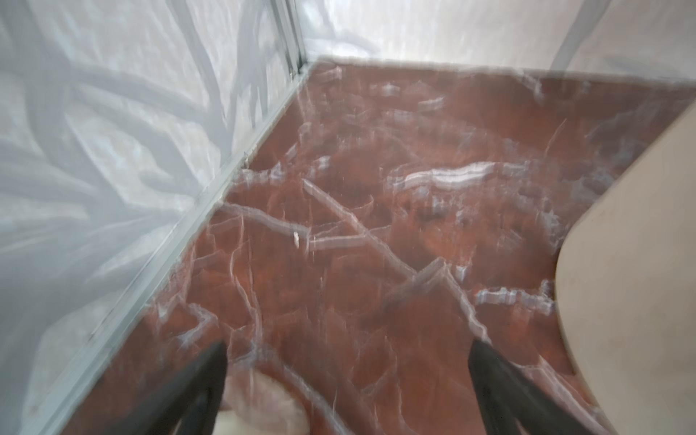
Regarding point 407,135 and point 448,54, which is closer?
point 407,135

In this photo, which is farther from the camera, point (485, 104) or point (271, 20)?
point (271, 20)

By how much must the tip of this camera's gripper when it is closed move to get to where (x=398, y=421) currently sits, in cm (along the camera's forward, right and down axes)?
(5.0, 3.1, 6.2)

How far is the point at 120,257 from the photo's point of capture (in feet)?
0.830

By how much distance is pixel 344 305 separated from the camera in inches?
7.21

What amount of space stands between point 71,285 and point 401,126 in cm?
35.4

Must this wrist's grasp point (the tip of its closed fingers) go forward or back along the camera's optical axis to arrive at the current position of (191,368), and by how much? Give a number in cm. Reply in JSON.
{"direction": "back", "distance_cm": 1.7}

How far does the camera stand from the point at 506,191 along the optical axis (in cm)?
22.0

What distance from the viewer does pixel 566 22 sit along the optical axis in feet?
0.946

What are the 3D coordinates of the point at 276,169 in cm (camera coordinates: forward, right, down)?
(26.6, -7.7, -4.8)

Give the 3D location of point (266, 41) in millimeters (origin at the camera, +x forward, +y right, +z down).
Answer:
(375, -124, -252)

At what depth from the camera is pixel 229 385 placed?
118 millimetres

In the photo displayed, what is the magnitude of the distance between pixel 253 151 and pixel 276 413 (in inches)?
9.64

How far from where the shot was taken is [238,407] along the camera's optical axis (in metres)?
0.106

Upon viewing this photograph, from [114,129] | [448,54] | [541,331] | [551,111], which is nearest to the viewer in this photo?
[541,331]

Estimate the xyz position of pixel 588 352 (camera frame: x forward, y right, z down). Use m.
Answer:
(0.138, 0.137, 0.072)

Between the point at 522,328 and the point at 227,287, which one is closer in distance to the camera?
the point at 522,328

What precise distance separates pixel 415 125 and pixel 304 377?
25.2 centimetres

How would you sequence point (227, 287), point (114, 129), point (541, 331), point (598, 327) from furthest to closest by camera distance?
point (114, 129) > point (227, 287) > point (541, 331) > point (598, 327)

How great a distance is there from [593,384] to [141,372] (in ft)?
0.944

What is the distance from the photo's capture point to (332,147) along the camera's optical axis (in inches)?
10.84

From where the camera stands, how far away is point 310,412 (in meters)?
0.151

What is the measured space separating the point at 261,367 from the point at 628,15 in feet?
1.601

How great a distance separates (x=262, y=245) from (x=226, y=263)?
0.033m

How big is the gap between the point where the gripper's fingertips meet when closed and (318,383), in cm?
8.4

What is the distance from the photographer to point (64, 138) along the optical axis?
198mm

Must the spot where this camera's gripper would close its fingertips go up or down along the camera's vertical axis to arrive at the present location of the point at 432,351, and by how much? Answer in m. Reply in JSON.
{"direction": "down", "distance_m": 0.032}
